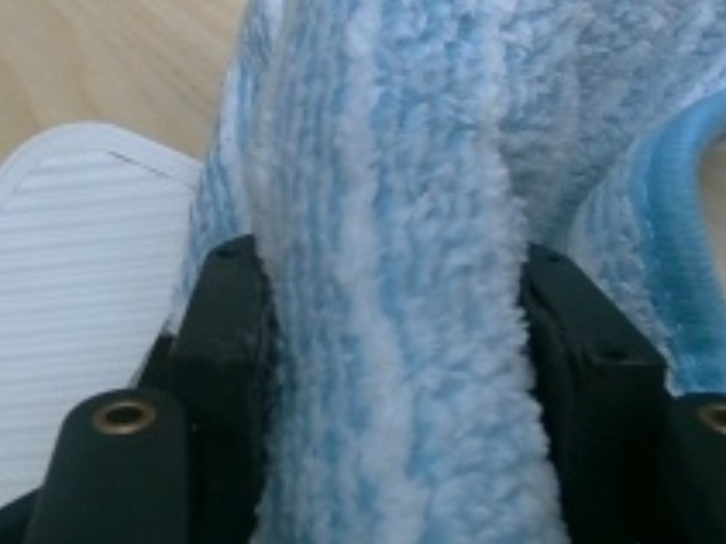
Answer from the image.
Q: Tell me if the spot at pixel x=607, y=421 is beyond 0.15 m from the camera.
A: Nope.
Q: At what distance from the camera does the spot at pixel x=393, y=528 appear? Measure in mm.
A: 67 mm.
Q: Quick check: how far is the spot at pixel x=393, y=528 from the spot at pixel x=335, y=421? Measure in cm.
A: 1.1 cm.
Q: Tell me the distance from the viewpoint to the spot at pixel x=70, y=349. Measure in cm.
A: 13.2 cm.
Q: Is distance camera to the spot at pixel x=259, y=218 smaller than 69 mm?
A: Nope.
